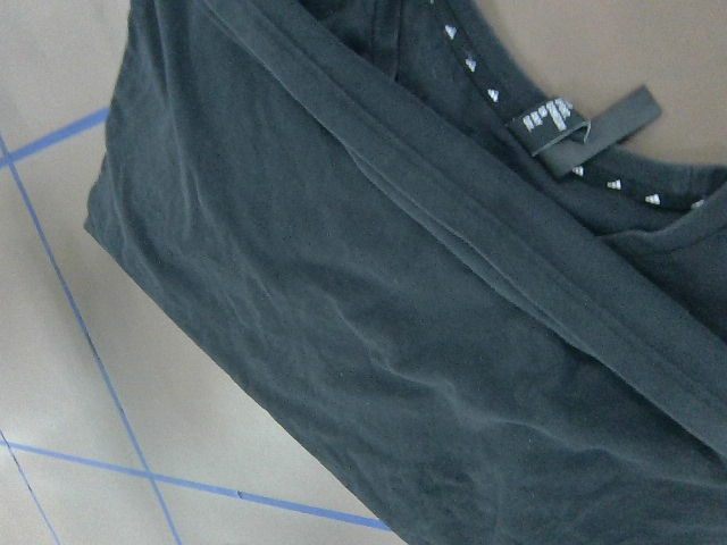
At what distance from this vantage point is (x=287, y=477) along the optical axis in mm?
506

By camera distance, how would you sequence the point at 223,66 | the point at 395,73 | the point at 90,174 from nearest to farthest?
1. the point at 395,73
2. the point at 223,66
3. the point at 90,174

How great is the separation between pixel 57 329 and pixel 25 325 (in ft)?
0.239

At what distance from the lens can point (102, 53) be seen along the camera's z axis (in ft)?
1.370

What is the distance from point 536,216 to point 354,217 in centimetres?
12.5

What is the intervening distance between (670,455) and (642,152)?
175 mm

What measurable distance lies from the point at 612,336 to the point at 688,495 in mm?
116

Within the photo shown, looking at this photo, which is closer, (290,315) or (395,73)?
(395,73)

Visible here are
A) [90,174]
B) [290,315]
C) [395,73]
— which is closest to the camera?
[395,73]

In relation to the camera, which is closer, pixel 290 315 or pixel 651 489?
pixel 651 489

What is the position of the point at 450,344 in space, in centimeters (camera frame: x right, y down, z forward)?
(5.7, 5.0, 35.2)

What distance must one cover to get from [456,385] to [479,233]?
12.3 cm

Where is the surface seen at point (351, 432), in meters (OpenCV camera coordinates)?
(-0.011, 0.132, 0.430)

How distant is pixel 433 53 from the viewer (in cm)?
29.1

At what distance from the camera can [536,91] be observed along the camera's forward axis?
0.271 meters

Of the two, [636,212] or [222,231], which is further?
[222,231]

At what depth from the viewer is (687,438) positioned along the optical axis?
29.3 cm

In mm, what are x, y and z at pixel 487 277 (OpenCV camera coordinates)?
(69, 4, 296)

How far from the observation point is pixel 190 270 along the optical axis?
460 mm

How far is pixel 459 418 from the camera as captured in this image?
36.9 centimetres

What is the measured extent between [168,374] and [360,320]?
26.4 cm

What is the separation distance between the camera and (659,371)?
0.905ft

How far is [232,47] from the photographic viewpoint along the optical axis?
1.155ft
